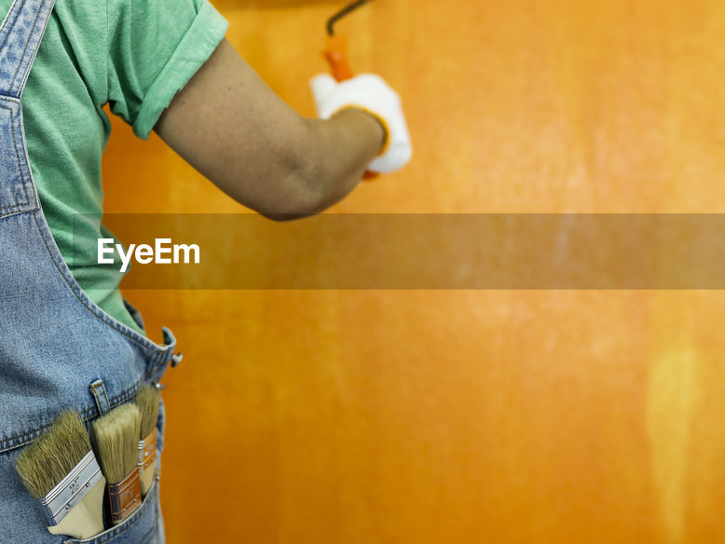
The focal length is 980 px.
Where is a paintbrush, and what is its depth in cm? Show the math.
Pixel: (64, 477)
Edges: (52, 423), (80, 537)
Apparent span = sqrt((80 - 52)^2 + (537 - 423)^2) = 117 px
True span: about 10.5 cm
Depth = focal length * true span / apparent span = 980 * 10.5 / 117 = 87.9 cm
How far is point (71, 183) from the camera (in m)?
0.911
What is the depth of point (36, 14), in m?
0.834
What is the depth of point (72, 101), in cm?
87.9
